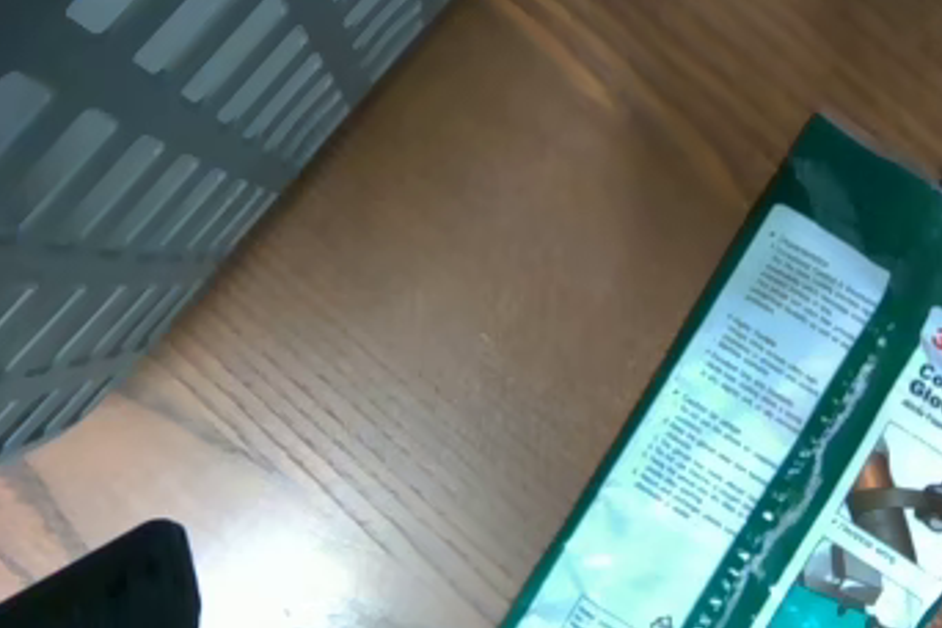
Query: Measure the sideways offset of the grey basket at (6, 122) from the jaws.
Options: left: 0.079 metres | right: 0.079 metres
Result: left: 0.079 metres
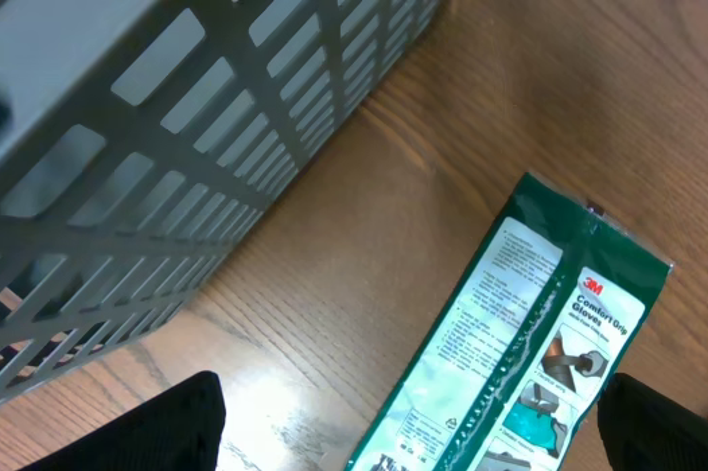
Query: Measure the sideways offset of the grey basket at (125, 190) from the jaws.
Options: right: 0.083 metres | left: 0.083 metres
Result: left: 0.083 metres
